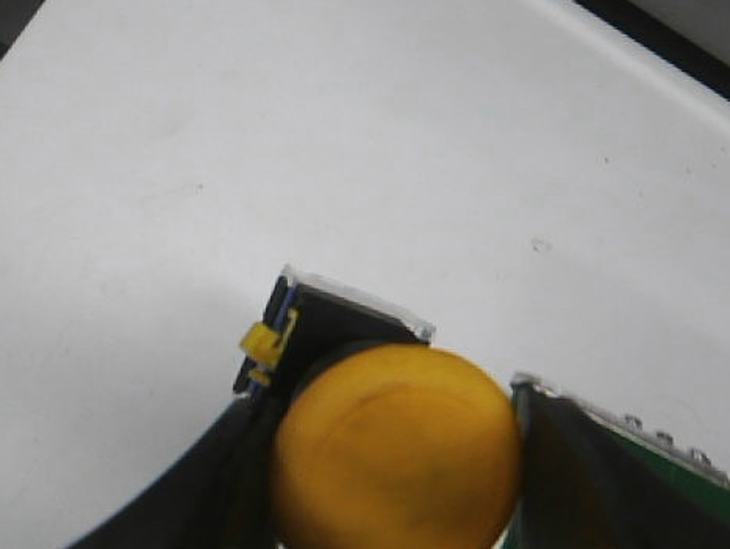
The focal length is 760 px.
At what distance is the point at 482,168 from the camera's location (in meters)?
0.343

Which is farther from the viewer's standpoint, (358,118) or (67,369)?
(358,118)

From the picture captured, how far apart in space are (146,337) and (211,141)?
8.4cm

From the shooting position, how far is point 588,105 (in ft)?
1.175

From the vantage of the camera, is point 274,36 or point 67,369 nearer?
point 67,369

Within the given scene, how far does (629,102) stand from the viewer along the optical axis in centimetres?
36.3

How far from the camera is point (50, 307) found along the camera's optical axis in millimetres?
299

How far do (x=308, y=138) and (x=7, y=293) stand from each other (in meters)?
0.133

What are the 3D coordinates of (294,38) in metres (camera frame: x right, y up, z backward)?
(-0.030, 0.102, -0.335)

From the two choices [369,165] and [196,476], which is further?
[369,165]

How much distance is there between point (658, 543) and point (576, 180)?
292 mm

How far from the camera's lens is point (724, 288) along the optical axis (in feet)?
1.175

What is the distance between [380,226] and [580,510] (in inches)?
9.56

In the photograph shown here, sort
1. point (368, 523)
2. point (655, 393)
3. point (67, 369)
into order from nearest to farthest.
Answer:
point (368, 523) < point (67, 369) < point (655, 393)

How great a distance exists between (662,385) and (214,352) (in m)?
0.199

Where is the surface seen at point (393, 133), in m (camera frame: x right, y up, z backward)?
(0.012, 0.062, -0.337)

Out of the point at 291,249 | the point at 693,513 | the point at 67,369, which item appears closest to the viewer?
the point at 693,513

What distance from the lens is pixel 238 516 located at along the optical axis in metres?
0.094

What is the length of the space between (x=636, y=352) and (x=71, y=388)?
239 mm

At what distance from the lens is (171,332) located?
0.307 m

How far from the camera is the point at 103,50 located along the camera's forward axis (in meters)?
0.318

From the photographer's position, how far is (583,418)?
0.365ft

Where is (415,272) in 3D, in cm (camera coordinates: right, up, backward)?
(2.2, 0.1, -33.0)
